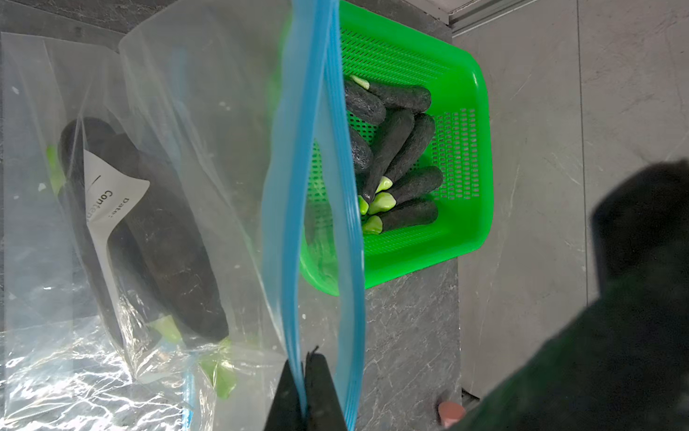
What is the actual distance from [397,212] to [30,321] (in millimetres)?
414

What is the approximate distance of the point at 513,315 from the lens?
0.660 m

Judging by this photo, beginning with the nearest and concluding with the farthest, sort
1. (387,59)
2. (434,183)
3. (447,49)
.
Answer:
(387,59)
(447,49)
(434,183)

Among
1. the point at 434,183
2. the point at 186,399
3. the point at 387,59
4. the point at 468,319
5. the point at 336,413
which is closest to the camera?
the point at 336,413

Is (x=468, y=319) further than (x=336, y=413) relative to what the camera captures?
Yes

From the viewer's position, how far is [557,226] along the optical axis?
60.3 cm

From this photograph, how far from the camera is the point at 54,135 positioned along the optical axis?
8.54 inches

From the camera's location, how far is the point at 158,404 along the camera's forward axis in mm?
276

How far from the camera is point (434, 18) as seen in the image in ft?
2.007

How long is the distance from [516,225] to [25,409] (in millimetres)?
720

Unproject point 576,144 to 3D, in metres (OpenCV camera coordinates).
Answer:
(0.384, -0.113, 0.577)

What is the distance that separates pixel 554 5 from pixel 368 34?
44.4 centimetres

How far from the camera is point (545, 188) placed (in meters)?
0.613

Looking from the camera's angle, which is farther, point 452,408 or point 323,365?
point 452,408

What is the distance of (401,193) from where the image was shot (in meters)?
0.471

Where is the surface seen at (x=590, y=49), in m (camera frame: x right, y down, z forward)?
(0.395, -0.255, 0.555)

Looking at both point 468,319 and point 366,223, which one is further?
point 468,319

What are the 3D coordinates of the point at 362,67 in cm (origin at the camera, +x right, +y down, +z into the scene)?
(2.1, -18.0, 40.5)

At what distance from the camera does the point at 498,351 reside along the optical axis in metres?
0.683

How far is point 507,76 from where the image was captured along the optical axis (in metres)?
0.644

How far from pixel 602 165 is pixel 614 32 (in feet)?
0.633

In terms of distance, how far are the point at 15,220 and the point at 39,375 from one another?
0.369 feet

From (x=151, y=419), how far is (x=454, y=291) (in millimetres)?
535
